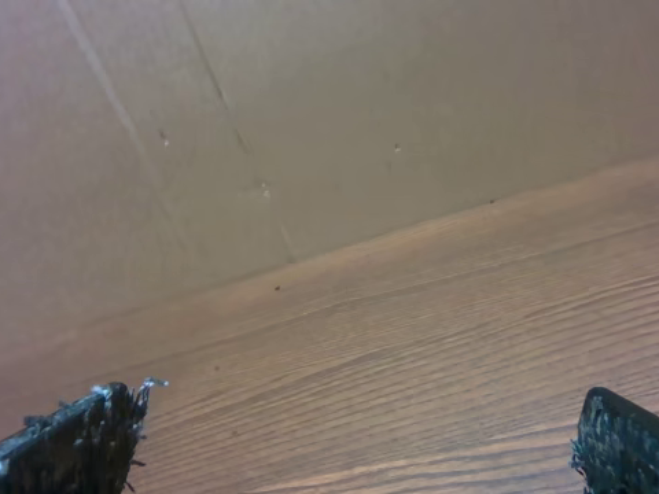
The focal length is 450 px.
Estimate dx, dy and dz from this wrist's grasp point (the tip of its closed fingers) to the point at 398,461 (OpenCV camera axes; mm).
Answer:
(40, 111, 204)

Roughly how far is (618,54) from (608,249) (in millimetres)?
263

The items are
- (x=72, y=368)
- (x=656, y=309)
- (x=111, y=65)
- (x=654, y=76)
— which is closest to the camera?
(x=656, y=309)

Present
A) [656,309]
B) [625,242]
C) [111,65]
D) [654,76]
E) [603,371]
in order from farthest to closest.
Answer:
[111,65], [654,76], [625,242], [656,309], [603,371]

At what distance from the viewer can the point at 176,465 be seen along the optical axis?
0.380 metres

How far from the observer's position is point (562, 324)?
0.346 m

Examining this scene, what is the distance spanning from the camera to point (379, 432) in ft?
1.070

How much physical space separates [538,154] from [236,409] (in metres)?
0.473

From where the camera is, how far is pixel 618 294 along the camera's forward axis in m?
0.349

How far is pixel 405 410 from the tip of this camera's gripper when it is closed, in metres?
0.261

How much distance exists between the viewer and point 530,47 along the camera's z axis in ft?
1.671

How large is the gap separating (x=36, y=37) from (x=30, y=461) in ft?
2.171

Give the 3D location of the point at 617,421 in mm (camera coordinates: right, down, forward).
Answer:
(52, 32, 77)

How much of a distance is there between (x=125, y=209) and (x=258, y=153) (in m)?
0.218

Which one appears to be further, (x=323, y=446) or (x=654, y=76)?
(x=654, y=76)

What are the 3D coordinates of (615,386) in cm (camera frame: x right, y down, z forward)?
(19.0, 9.2, 27.9)

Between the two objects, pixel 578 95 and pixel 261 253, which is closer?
pixel 578 95

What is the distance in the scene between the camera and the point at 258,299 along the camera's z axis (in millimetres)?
600

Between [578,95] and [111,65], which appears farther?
[111,65]

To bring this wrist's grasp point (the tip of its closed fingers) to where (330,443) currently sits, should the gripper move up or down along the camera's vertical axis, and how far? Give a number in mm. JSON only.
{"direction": "down", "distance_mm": 114}

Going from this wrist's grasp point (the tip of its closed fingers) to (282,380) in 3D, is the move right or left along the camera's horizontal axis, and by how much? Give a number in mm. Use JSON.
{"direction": "left", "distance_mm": 51}

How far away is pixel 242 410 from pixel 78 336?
44.4cm

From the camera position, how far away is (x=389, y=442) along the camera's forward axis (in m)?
0.315

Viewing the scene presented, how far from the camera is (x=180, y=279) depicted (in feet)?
2.305

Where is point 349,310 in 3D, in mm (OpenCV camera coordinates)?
(23, 70, 490)

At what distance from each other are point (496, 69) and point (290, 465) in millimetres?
484

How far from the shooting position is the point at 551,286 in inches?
15.42
